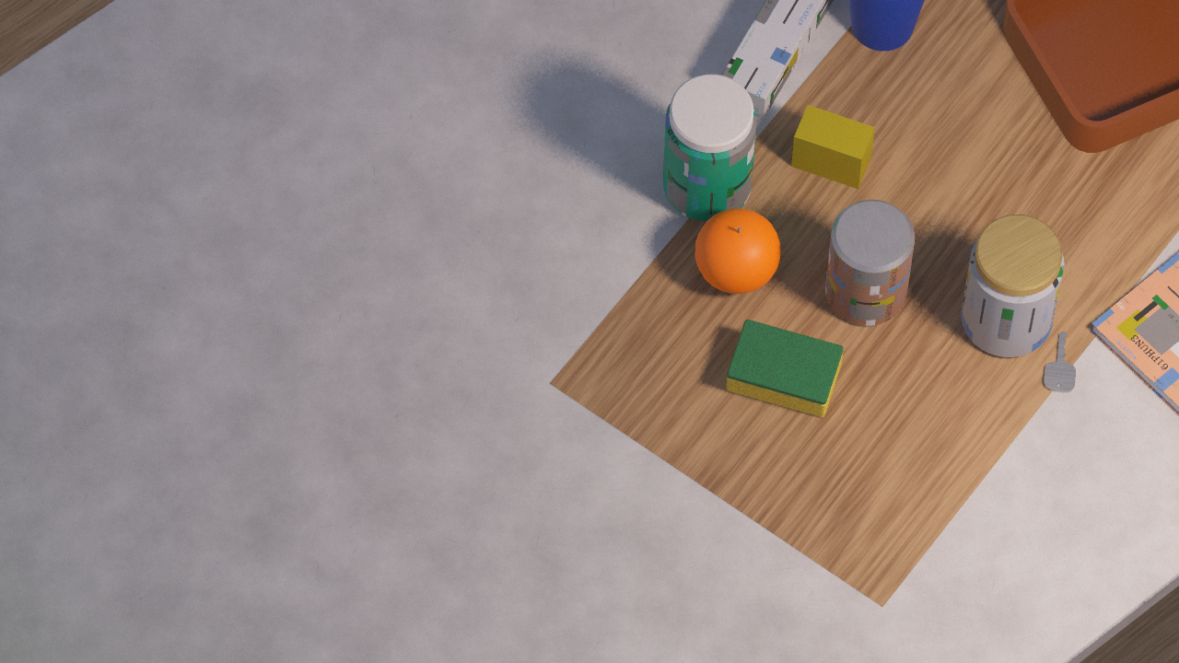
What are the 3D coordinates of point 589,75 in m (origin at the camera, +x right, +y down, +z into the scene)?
(0.000, -0.237, 4.328)

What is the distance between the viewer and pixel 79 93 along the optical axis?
4316 mm

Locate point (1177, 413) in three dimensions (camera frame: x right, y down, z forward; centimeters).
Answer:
(52.5, 7.4, 416.9)

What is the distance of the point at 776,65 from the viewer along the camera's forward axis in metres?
4.29

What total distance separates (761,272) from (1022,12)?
0.40 metres

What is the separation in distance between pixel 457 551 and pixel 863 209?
0.47 meters

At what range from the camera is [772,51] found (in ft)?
14.10

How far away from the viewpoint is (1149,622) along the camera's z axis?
5.08 meters

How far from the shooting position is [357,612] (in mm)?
4076

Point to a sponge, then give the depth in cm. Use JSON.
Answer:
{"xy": [784, 367], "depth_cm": 415.3}

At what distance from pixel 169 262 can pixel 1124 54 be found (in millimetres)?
905

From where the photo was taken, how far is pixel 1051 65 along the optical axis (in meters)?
4.33

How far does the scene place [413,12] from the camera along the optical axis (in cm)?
435.9

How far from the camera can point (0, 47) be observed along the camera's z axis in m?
5.41

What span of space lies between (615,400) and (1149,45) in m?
0.62

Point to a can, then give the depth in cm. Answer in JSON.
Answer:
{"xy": [869, 262], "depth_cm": 411.4}
